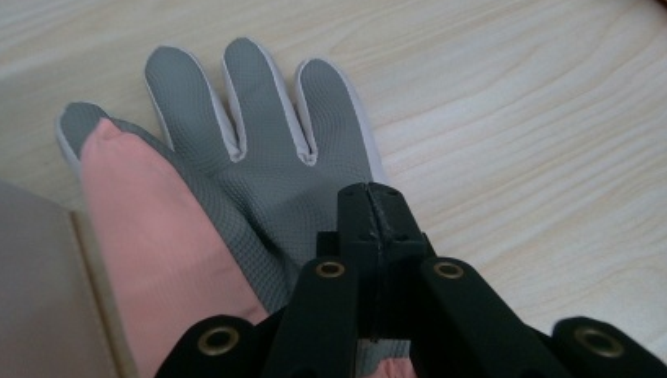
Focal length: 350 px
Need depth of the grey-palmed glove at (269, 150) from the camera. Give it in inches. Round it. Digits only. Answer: 6
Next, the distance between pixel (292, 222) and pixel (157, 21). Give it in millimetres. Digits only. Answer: 149
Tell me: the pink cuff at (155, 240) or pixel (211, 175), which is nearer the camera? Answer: pink cuff at (155, 240)
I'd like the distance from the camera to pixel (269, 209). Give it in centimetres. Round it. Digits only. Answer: 13
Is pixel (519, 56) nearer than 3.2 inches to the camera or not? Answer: No
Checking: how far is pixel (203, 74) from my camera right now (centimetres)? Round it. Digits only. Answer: 15
